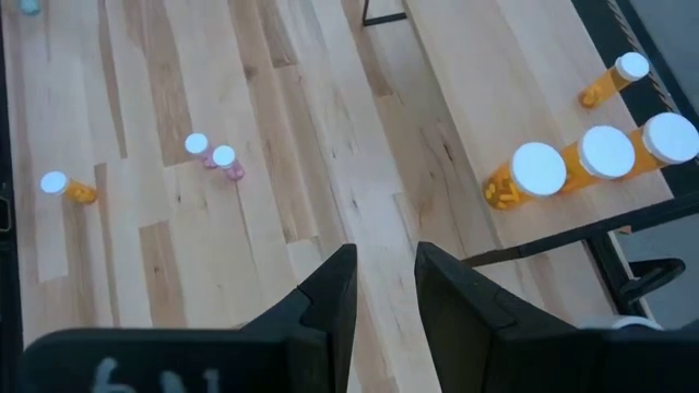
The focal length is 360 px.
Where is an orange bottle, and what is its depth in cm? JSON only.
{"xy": [666, 140], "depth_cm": 29.9}
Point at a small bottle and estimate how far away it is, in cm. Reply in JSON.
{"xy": [528, 178], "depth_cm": 27.9}
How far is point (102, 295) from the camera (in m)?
0.427
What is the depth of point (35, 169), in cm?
46.2
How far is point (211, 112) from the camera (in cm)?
50.3
